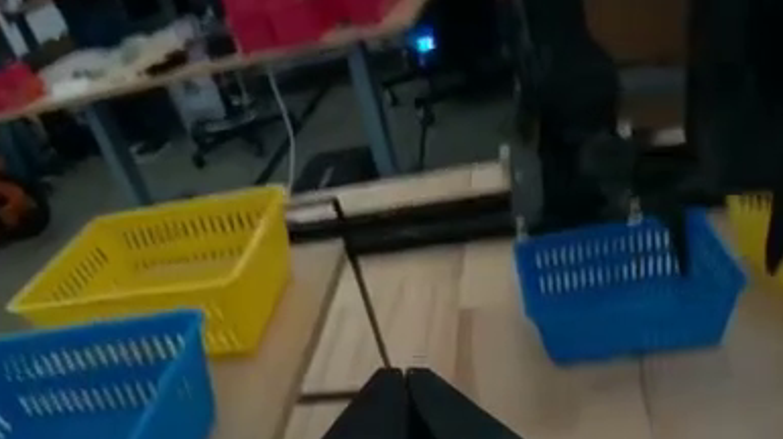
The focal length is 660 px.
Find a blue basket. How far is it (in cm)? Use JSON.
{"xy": [598, 263], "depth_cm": 55.4}
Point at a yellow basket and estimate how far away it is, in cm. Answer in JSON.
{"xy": [192, 253], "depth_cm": 77.2}
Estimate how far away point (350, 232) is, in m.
0.764
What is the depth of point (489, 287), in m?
0.633
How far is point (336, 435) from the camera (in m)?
0.079
